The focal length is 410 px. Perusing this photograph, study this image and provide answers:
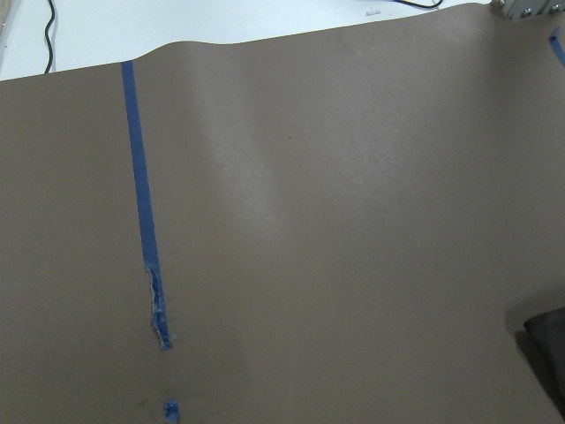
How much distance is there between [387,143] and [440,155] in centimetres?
4.3

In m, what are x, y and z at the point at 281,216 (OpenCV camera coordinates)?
(-0.001, 0.002, 0.304)

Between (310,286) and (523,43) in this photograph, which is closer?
(310,286)

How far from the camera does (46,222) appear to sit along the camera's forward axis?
29.6 centimetres

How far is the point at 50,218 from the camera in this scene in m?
0.298

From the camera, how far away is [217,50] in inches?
14.90

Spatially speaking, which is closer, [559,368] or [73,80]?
[559,368]

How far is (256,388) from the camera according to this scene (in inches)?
9.89

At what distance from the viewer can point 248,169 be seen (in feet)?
1.056

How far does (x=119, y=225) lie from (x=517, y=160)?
1.034 feet

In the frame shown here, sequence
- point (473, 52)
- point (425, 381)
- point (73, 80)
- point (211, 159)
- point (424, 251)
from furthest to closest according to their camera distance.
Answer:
point (473, 52) → point (73, 80) → point (211, 159) → point (424, 251) → point (425, 381)

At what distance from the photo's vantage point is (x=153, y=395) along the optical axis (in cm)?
24.8

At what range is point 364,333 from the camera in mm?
268

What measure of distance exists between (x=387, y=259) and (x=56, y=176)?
0.256 metres

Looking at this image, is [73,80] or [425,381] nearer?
[425,381]

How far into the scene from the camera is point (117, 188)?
311 mm

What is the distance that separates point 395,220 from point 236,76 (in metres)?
0.188

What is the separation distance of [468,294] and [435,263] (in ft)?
0.096

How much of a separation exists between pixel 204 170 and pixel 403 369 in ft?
0.655

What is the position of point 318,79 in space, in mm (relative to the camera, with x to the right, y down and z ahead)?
(32, -121, 367)

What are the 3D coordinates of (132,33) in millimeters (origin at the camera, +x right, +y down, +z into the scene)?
(-197, -238, 538)

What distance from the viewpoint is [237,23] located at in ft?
1.812

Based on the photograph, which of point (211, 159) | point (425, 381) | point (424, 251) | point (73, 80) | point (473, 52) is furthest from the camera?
point (473, 52)
